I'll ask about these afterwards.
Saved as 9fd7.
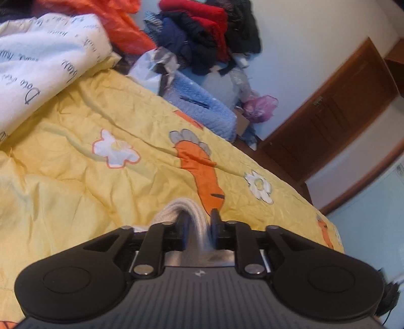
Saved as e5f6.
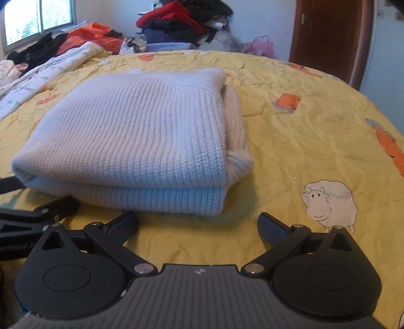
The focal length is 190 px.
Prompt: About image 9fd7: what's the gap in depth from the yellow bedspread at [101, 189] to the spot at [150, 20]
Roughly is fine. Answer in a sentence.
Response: My estimate is 76cm.

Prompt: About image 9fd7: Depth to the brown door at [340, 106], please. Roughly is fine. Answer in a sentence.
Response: That's 173cm.

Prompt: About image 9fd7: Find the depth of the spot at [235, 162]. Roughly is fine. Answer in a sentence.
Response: It's roughly 44cm from the lens.

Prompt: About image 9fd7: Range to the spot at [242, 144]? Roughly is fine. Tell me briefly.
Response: About 196cm.

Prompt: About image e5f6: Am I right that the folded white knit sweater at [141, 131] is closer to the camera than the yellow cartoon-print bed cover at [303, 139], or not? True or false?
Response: True

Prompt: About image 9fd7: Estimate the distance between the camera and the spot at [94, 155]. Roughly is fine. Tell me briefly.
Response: 21cm from the camera.

